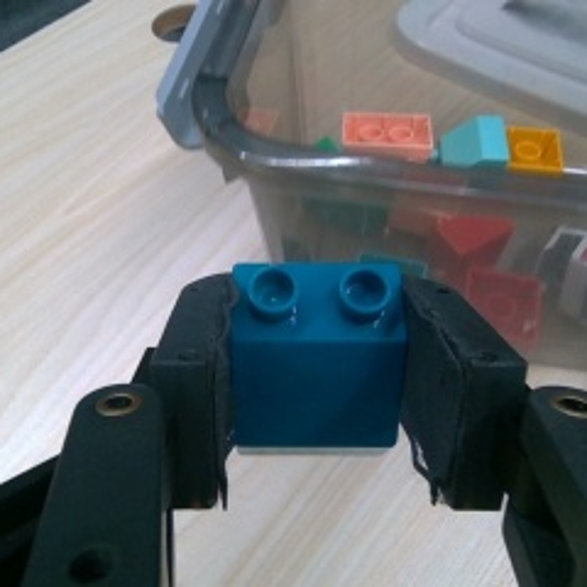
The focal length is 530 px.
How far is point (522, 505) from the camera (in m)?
0.07
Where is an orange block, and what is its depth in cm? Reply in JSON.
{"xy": [395, 135], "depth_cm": 28.9}
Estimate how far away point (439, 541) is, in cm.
21.0
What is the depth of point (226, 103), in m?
0.16
